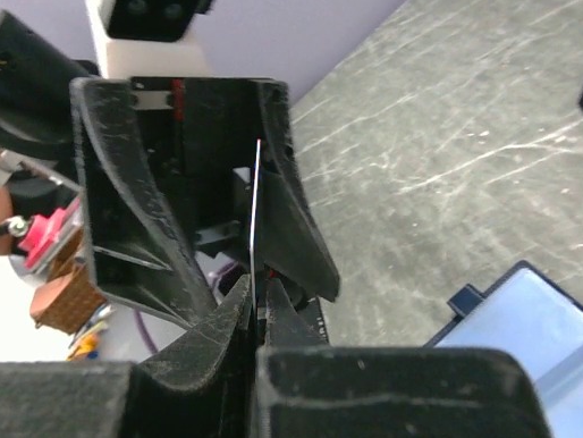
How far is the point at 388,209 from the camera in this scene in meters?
0.441

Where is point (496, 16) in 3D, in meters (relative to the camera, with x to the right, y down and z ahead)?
(0.215, -0.212, 0.476)

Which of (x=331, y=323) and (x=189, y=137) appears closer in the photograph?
(x=189, y=137)

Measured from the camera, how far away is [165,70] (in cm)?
22.5

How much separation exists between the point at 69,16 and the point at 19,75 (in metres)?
0.428

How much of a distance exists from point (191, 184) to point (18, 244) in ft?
4.527

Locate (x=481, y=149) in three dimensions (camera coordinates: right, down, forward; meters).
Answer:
(0.167, -0.061, 0.397)

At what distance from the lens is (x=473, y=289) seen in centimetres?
31.6

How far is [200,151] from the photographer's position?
0.235 m

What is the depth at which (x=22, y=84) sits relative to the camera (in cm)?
23.7

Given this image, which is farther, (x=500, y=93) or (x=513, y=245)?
(x=500, y=93)

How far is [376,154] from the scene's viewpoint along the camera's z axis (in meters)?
0.498

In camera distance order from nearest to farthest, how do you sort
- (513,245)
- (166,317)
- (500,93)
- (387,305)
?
1. (166,317)
2. (513,245)
3. (387,305)
4. (500,93)

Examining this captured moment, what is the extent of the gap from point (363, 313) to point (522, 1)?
35.4 cm

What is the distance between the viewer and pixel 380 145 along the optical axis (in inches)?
19.68

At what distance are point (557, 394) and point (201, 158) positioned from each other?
238 millimetres

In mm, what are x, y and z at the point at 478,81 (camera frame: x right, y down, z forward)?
(184, -136, 446)

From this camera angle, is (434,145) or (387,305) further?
(434,145)

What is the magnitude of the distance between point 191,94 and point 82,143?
0.061m

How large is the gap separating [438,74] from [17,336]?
249.6cm

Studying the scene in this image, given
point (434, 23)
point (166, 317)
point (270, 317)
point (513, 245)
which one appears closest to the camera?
point (270, 317)

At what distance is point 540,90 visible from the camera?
0.386 meters

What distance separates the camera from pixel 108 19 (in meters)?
0.203
